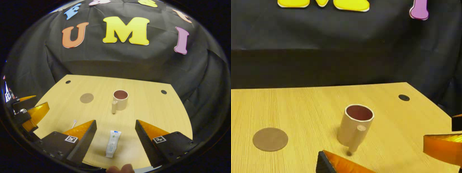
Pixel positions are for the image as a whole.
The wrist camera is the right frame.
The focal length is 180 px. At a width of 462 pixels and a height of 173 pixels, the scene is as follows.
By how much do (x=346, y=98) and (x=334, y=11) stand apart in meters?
0.330

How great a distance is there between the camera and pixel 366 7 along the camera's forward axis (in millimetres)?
600

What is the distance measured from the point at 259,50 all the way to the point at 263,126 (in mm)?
289

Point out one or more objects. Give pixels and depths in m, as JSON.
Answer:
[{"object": "round brown coaster", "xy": [270, 139], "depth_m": 0.351}]

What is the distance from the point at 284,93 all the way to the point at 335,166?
47.7cm

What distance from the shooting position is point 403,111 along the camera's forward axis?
1.832 feet

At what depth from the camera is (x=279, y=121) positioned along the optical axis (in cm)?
41.9

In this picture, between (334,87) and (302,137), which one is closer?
(302,137)

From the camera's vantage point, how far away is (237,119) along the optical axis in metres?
0.384

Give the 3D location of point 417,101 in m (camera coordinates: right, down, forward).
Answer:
(0.277, 0.063, 0.643)

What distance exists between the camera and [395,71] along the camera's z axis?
0.788 metres

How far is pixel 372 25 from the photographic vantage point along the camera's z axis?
25.24 inches

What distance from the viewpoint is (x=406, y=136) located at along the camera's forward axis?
44.3cm

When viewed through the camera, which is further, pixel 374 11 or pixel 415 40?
pixel 415 40

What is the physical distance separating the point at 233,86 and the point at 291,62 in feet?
0.748

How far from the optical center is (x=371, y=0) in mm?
598

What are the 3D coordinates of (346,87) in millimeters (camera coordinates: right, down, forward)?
(1, 6, 664)

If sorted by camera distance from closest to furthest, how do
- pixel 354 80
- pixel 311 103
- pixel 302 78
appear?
pixel 311 103
pixel 302 78
pixel 354 80
